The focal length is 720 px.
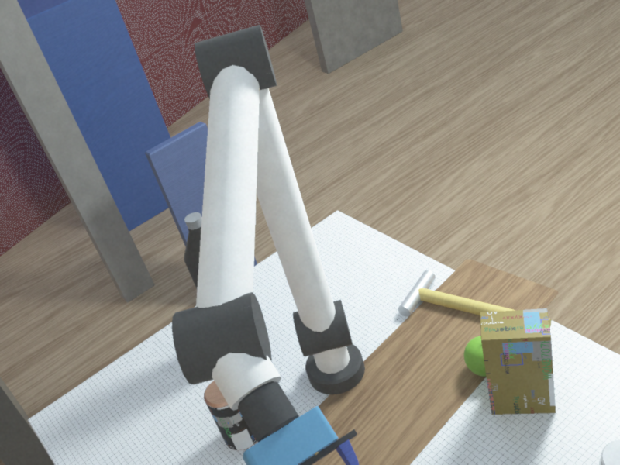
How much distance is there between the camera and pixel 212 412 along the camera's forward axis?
46.51 inches

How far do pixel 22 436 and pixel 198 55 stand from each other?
5.141 feet

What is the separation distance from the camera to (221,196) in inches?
32.13

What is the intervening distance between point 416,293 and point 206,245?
69.2 centimetres

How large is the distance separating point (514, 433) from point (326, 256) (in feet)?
2.000

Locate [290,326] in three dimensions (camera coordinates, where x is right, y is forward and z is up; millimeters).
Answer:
(-40, 1451, -189)

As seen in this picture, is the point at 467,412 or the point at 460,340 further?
the point at 460,340

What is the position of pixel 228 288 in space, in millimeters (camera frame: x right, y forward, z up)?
(-87, 769, -60)

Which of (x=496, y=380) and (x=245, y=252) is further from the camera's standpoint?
(x=496, y=380)

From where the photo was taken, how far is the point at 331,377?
4.164 ft

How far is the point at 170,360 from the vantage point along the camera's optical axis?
1.456m

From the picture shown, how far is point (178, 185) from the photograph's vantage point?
7.568ft

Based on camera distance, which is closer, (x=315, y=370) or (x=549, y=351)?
(x=549, y=351)

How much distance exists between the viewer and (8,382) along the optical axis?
8.242ft

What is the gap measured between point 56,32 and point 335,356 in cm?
193.9

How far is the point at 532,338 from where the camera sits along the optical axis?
105.1 cm

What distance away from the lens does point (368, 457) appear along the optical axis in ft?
3.806
